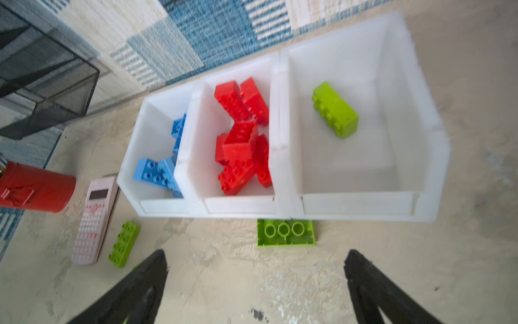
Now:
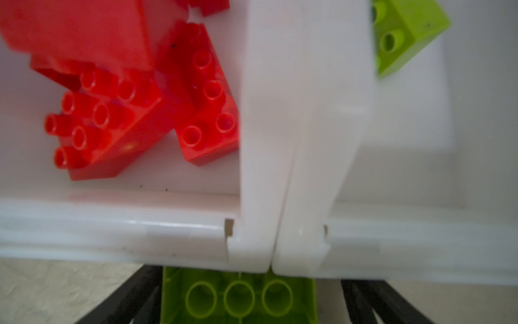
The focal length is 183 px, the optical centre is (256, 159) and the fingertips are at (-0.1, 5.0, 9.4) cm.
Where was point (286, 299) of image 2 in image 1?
[301, 229]
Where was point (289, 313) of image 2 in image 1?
[303, 234]
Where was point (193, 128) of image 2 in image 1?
[262, 172]
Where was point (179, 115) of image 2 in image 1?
[257, 168]
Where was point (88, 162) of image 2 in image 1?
[231, 187]
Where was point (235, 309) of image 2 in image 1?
[282, 233]
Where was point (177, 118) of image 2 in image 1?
[257, 169]
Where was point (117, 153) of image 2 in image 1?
[239, 183]
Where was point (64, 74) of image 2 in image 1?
[223, 162]
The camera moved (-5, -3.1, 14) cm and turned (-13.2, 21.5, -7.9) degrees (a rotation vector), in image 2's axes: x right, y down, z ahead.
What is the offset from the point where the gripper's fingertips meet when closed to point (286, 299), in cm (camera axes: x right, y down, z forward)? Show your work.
Match in image 1: (301, 229)
Lens distortion: small
Corrected for the turn = (301, 229) rotated by (13.2, -21.5, 7.9) degrees = (224, 183)
Disparity in y = 183 - 299 = -116 px
Pixels from centre = 183 - 159 = 24 px
Depth = (focal length * move down - pixels from centre * move ahead) / disparity = (183 * (-3.1) - 24 * 14) / (-116) = (-567.3 - 336) / (-116) = -903.3 / (-116) = 7.8 cm
Right of the camera: about 1.3 cm
Down from the camera: about 5.6 cm
From the fingertips = (right, down, depth) - fingertips = (1.3, 5.6, 7.8) - (-0.1, 5.0, 9.4) = (1.4, 0.6, -1.6) cm
Between the fingers? yes
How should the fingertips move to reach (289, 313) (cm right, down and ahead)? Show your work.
Match in image 1: (303, 234)
Lens distortion: small
Corrected for the turn = (303, 234) rotated by (13.2, -21.5, 7.9) degrees = (225, 188)
Disparity in y = 188 - 313 = -125 px
Pixels from centre = 188 - 159 = 29 px
Depth = (focal length * move down - pixels from centre * move ahead) / disparity = (183 * (-3.1) - 29 * 14) / (-125) = (-567.3 - 406) / (-125) = -973.3 / (-125) = 7.8 cm
Right of the camera: about 1.4 cm
Down from the camera: about 6.1 cm
From the fingertips = (right, down, depth) - fingertips = (1.4, 6.1, 7.8) - (-0.1, 5.0, 9.4) = (1.5, 1.1, -1.6) cm
Between the fingers? yes
